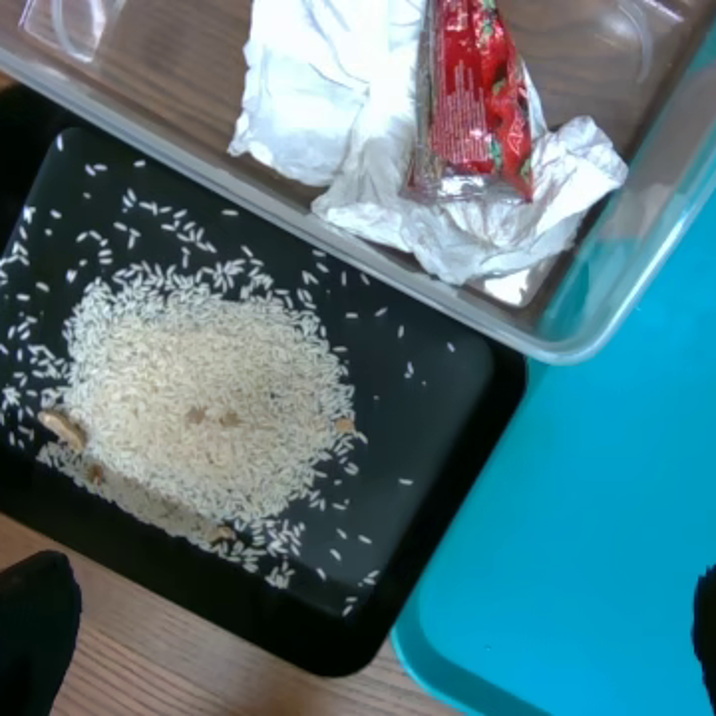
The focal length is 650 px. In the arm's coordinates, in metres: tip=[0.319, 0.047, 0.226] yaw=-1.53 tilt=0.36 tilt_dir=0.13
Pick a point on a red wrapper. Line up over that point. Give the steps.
Red wrapper: at (474, 142)
Spot straight below the gripper: (402, 384)
Error right in the picture ≈ 0.028 m
Error up in the picture ≈ 0.106 m
Picture right, in the arm's axes = (cos(yaw), sin(yaw)) = (cos(-1.53), sin(-1.53)) = (0.041, -0.999)
Picture up, in the arm's axes = (-sin(yaw), cos(yaw)) = (0.999, 0.041)
Move = error right × picture right + error up × picture up = 0.028 × (0.041, -0.999) + 0.106 × (0.999, 0.041) = (0.107, -0.024) m
Goal = tip + move = (0.319, 0.047) + (0.107, -0.024) = (0.426, 0.023) m
Distance to move = √(0.107² + (-0.024)²) = 0.110 m
Lined up before moving (within 0.02 m)? 0.110 ≥ 0.02, so no
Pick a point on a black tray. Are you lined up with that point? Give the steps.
Black tray: at (293, 623)
Spot straight below the gripper: (402, 384)
Error right in the picture ≈ -0.055 m
Error up in the picture ≈ -0.124 m
Picture right, in the arm's axes = (cos(yaw), sin(yaw)) = (cos(-1.53), sin(-1.53)) = (0.041, -0.999)
Picture up, in the arm's axes = (-sin(yaw), cos(yaw)) = (0.999, 0.041)
Move = error right × picture right + error up × picture up = -0.055 × (0.041, -0.999) + (-0.124) × (0.999, 0.041) = (-0.126, 0.050) m
Goal = tip + move = (0.319, 0.047) + (-0.126, 0.050) = (0.193, 0.097) m
Distance to move = √((-0.126)² + 0.050²) = 0.136 m
Lined up (within 0.02 m)? 0.136 ≥ 0.02, so no
